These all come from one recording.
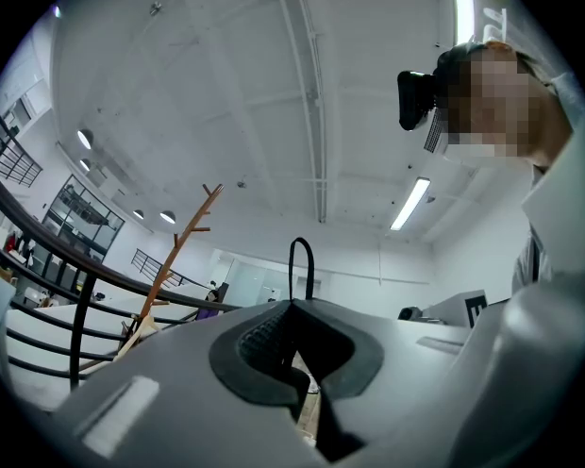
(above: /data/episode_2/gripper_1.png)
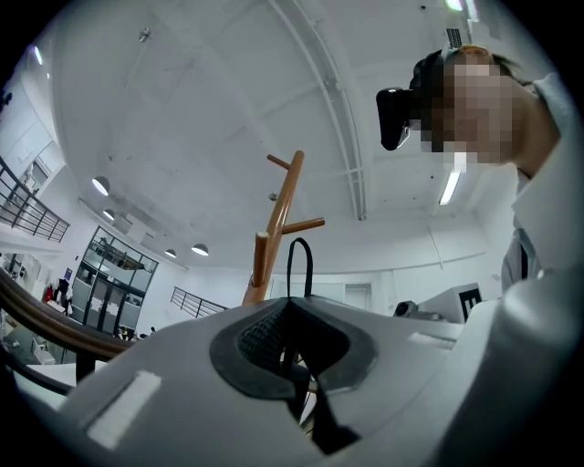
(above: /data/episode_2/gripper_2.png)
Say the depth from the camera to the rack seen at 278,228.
About 0.26 metres from the camera.

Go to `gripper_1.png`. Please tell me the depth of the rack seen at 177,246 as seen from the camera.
0.57 metres from the camera.

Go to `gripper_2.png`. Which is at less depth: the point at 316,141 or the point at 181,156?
It's the point at 316,141.

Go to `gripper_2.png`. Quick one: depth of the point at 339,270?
About 2.81 metres.

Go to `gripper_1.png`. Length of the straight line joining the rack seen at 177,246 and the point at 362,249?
Around 3.48 metres.

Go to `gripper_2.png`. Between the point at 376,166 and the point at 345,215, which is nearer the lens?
That would be the point at 376,166.

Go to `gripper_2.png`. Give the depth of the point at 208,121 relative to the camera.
The camera is 1.85 metres from the point at 208,121.

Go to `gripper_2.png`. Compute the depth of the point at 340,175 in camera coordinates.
Somewhere near 2.48 metres.

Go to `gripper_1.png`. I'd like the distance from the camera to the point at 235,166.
Somewhere near 3.03 metres.

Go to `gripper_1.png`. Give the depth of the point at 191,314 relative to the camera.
Roughly 2.45 metres from the viewpoint.

